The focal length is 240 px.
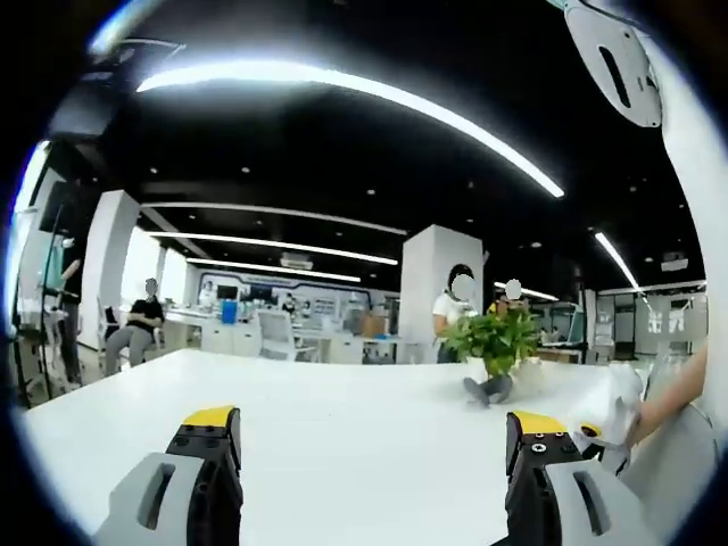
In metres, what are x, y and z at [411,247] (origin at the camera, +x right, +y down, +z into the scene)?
(0.556, -0.721, 3.718)

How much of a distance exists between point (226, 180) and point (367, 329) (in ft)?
8.53

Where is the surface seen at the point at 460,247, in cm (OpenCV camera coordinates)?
(120.5, -65.6, 325.5)

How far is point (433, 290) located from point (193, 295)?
5.05 m

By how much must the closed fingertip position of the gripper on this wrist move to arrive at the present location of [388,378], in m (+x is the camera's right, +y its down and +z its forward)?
(0.055, 0.306, 0.840)

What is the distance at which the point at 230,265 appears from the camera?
4.53 m

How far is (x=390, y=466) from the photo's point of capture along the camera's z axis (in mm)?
318

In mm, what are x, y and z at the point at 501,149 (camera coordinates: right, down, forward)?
(1035, -1189, 1530)

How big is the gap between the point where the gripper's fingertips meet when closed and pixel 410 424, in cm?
46.1

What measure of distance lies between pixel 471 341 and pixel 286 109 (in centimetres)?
209.6

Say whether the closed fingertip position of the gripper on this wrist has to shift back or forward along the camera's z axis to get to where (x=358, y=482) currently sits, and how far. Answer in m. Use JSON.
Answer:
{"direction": "forward", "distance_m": 0.144}

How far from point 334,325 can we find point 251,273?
250.2cm

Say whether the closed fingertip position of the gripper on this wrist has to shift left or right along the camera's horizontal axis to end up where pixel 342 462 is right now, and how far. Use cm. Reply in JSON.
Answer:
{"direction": "left", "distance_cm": 5.2}

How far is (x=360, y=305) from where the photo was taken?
4807 mm

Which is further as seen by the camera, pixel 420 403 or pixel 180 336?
pixel 180 336

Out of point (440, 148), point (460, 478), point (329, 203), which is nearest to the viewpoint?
point (460, 478)

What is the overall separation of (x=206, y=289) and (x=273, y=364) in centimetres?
455.8

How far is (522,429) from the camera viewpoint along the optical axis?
7.8 centimetres

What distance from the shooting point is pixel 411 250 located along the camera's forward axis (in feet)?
12.15

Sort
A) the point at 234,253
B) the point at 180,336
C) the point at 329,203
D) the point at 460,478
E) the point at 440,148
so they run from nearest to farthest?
the point at 460,478 → the point at 440,148 → the point at 180,336 → the point at 329,203 → the point at 234,253

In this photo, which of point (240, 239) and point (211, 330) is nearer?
point (211, 330)

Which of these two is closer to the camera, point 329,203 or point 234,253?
point 329,203

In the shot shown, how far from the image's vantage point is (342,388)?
0.77 m

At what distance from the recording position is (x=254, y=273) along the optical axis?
461.9 cm

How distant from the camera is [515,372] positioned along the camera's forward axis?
26.05 inches

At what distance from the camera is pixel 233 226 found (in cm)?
357.6

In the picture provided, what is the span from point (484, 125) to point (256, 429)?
2.10m
